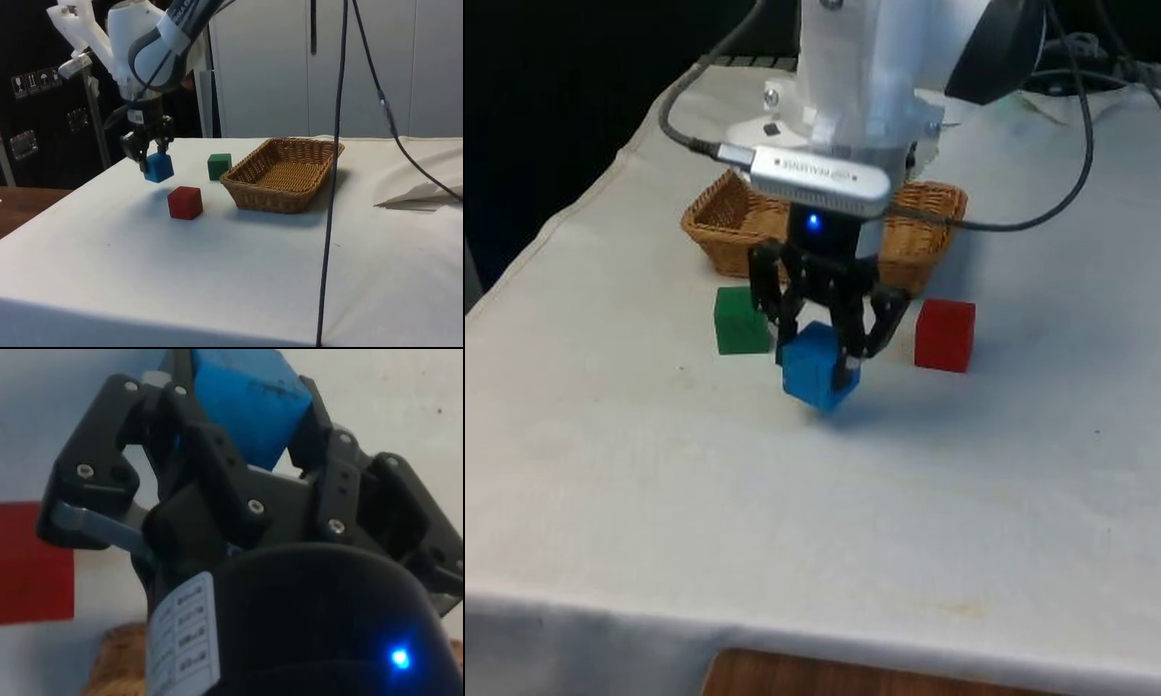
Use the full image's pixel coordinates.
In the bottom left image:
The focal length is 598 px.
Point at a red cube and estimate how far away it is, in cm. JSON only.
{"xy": [23, 561], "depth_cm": 30.4}
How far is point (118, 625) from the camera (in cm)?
41.4
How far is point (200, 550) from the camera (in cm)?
13.5
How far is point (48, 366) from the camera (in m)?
0.299
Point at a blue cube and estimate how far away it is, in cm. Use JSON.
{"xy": [243, 399], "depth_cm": 21.2}
